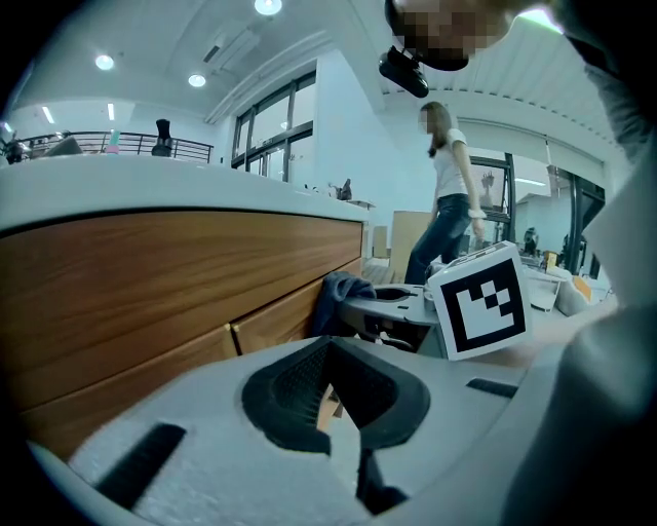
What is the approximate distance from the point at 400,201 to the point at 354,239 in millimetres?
2163

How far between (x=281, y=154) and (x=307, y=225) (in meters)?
4.085

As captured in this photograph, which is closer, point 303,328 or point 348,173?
point 303,328

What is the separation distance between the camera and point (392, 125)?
180.9cm

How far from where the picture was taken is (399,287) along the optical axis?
186 millimetres

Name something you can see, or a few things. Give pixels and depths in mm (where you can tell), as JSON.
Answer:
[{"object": "person", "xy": [452, 204]}, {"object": "door", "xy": [276, 314], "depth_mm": 129}, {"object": "cloth", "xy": [332, 297], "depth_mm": 170}]

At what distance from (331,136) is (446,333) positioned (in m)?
3.139

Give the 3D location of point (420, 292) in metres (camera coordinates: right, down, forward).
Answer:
(0.103, 0.036, 0.155)

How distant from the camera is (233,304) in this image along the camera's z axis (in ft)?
0.300

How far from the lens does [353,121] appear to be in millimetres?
2053

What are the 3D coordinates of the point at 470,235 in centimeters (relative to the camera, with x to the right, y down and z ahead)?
(208.3, -35.7, 176.0)

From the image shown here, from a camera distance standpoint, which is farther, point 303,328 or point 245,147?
point 245,147

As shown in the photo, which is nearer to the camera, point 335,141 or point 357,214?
point 357,214

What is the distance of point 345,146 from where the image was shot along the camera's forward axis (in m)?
2.216

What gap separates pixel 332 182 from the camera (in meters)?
2.442

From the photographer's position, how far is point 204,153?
12.355 ft

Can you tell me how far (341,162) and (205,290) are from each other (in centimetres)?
277.9

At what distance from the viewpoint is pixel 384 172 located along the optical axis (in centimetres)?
203.7
